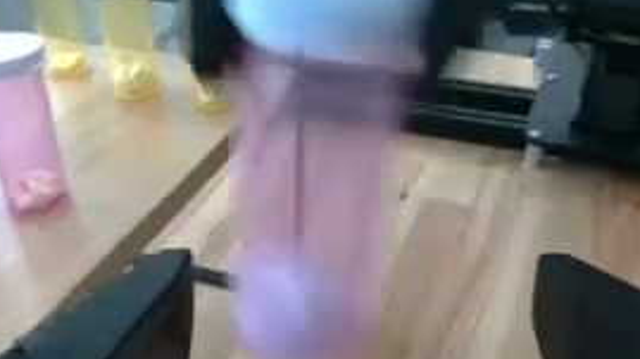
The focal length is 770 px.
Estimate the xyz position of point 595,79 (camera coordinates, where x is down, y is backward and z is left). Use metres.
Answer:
(-0.072, -0.556, -0.199)

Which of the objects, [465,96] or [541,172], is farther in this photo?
[465,96]

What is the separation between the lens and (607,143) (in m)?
0.557

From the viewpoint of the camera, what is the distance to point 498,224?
518 mm

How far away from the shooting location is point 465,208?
0.536 metres

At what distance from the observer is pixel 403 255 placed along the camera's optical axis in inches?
19.40

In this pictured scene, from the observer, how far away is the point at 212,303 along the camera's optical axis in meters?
0.458

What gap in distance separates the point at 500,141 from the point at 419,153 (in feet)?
0.209

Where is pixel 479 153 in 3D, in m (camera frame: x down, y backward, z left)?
(-0.020, -0.599, -0.124)

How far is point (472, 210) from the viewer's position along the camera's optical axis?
0.533m

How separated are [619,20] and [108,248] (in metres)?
0.398

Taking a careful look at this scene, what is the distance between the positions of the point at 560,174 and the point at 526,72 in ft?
0.519

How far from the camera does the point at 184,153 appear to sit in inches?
12.44

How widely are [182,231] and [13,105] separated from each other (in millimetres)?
268

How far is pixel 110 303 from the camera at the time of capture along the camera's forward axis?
0.085 metres

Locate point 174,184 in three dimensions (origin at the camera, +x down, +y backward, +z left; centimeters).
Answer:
(0.2, -29.5, 5.5)

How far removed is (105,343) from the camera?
0.075m

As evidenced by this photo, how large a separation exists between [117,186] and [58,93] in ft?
0.307

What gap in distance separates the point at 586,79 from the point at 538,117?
0.046m
